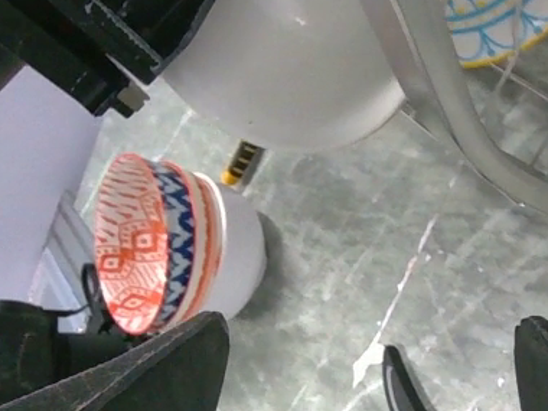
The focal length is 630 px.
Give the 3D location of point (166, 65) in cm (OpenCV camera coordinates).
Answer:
(-3.3, -4.5, 21.7)

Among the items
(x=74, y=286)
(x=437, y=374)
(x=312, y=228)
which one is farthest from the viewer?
(x=74, y=286)

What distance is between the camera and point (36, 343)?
1.667ft

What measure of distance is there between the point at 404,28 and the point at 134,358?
0.085m

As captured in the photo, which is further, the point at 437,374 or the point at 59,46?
the point at 437,374

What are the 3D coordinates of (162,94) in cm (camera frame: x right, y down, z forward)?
(-10.5, -10.7, 65.5)

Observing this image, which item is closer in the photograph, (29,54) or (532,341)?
(532,341)

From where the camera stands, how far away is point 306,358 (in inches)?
16.07

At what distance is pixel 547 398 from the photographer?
0.361 feet

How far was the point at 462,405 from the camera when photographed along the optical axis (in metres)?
0.303

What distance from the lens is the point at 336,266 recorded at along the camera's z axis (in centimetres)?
40.1

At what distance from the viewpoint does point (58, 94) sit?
2.489ft

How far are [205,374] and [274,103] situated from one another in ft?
0.408

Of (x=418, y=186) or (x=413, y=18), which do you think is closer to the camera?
(x=413, y=18)

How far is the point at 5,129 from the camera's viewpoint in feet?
2.466

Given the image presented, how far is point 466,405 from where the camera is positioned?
0.991 ft

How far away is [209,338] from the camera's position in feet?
0.463

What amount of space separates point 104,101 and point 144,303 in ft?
0.927

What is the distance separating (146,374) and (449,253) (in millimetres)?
251

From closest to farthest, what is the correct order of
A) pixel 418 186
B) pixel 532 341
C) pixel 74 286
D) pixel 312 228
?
pixel 532 341
pixel 418 186
pixel 312 228
pixel 74 286

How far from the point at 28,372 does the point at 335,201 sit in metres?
0.266

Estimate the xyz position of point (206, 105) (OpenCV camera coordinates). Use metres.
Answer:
(-0.023, -0.036, 0.240)

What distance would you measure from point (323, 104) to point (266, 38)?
3.4 cm
